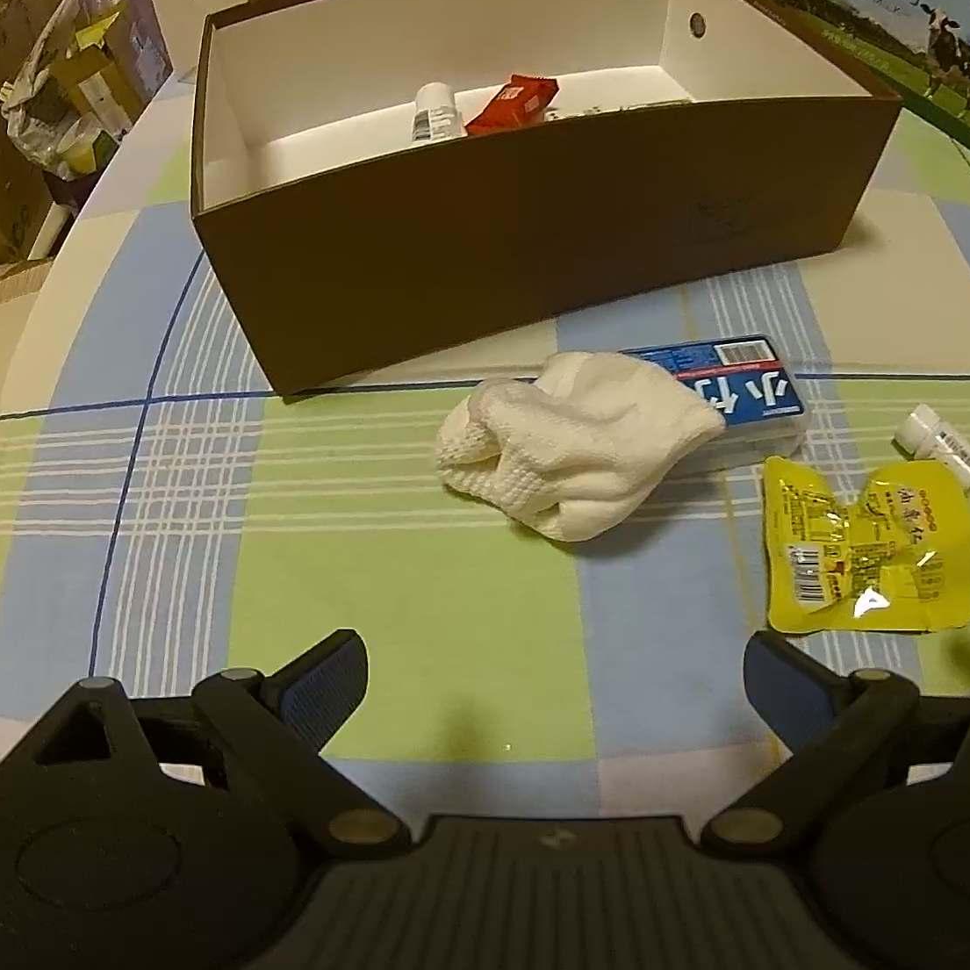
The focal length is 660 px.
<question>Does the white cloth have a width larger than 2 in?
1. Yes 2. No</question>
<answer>1. Yes</answer>
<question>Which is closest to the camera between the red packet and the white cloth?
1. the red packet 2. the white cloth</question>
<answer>2. the white cloth</answer>
